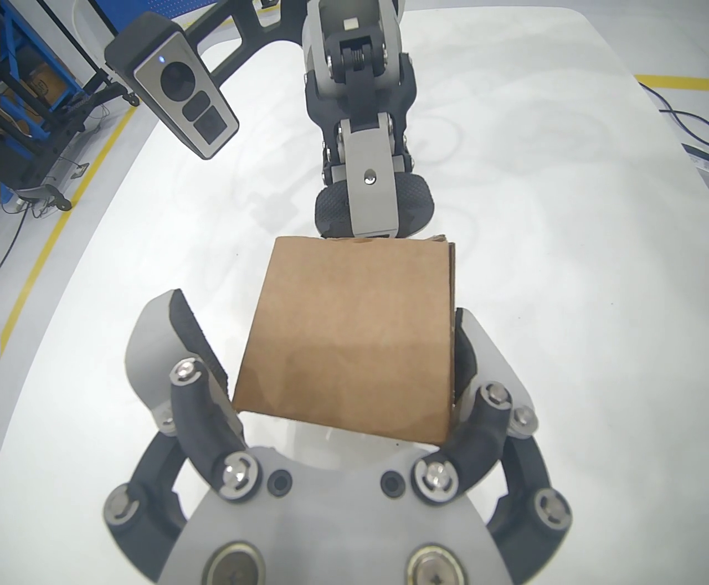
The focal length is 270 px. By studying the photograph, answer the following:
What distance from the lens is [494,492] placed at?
0.443ft

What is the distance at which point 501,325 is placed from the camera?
0.565 ft

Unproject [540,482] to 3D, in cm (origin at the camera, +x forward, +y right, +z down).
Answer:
(6.5, 5.3, 4.9)

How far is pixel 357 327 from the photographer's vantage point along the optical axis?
10.2 cm

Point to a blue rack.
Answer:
(22, 83)

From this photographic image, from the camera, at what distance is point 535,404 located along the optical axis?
0.15 metres

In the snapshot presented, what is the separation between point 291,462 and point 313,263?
0.08 m

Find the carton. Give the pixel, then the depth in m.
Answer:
[354,333], 0.101 m

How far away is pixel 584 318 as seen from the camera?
0.17m

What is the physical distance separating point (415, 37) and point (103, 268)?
1.552ft

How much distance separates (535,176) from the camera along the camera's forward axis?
21.6 cm

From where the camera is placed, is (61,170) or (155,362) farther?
(61,170)

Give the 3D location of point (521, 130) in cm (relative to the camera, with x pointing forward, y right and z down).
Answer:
(23.9, 17.4, -15.8)

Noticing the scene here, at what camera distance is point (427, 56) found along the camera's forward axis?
31.0 cm

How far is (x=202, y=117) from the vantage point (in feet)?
0.49

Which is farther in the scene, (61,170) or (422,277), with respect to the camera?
(61,170)

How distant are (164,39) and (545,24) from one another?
0.48 metres

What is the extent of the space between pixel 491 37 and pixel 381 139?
38.3 centimetres

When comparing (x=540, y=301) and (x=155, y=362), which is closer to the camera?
(x=155, y=362)
